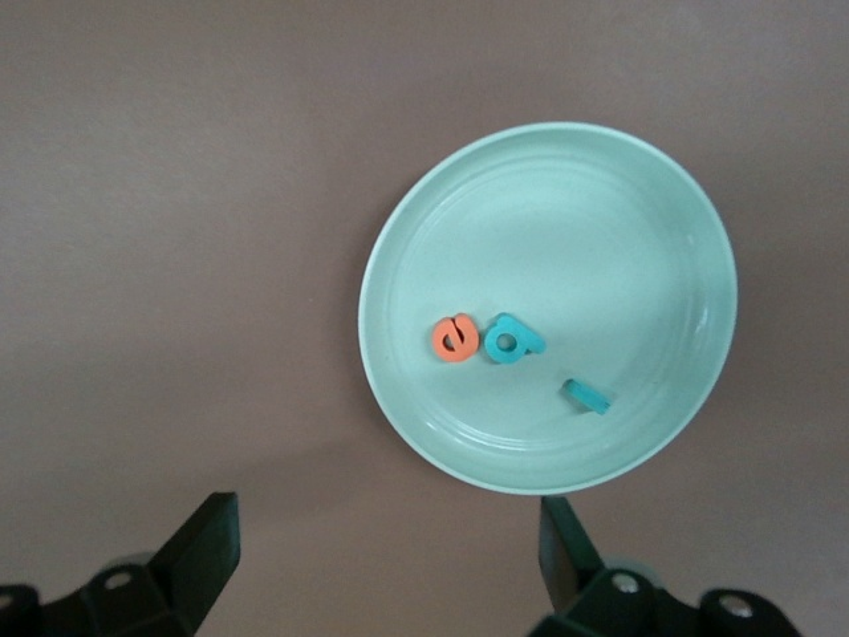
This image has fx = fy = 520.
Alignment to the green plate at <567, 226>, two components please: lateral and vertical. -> 87 millimetres right, 97 millimetres up
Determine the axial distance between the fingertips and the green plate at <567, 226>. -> 123 millimetres
